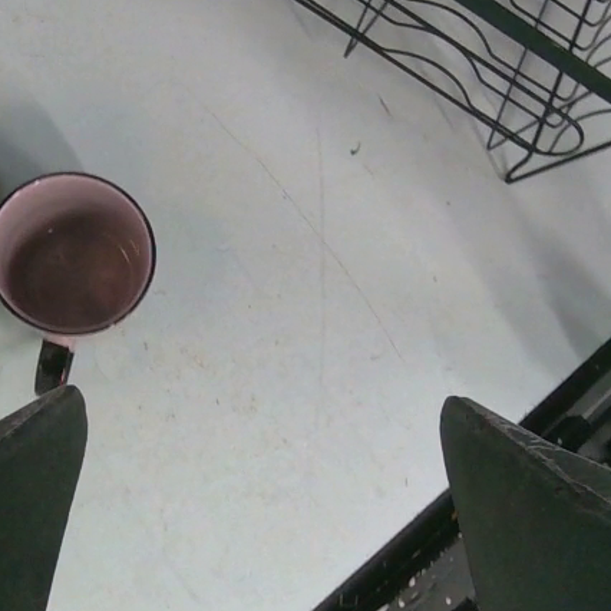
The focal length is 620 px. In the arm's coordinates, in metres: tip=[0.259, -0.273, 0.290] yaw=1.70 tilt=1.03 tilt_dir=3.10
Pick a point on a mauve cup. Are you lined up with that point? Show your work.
Mauve cup: at (72, 234)
Where the gripper would land if it went straight down: (155, 413)
Gap right in the picture ~ -0.056 m
Gap up in the picture ~ 0.116 m
Picture right, in the arm's axes = (cos(yaw), sin(yaw)) = (cos(1.70), sin(1.70)) = (-0.129, 0.992)
Picture up, in the arm's axes = (-sin(yaw), cos(yaw)) = (-0.992, -0.129)
Move = gap right * picture right + gap up * picture up = -0.056 * (-0.129, 0.992) + 0.116 * (-0.992, -0.129) = (-0.108, -0.071) m
Goal = tip + move = (0.259, -0.273) + (-0.108, -0.071) = (0.151, -0.344) m
Length of the move = sqrt((-0.108)**2 + (-0.071)**2) = 0.129 m
Lined up (within 0.02 m)? 0.129 >= 0.02, so no
